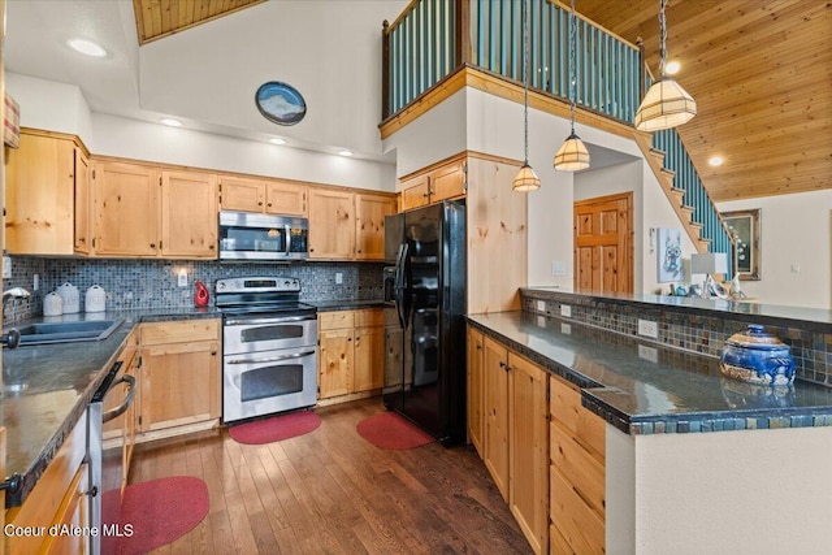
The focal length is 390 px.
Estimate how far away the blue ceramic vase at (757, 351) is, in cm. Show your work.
Endpoints: (719, 359), (794, 359)
Actual size ≈ 24.2 cm
Size in pixels = 794 − 719 = 75 px
Distance from the camera = focal length × actual size / size in pixels = 390 × 24.2 / 75 = 125.8 cm
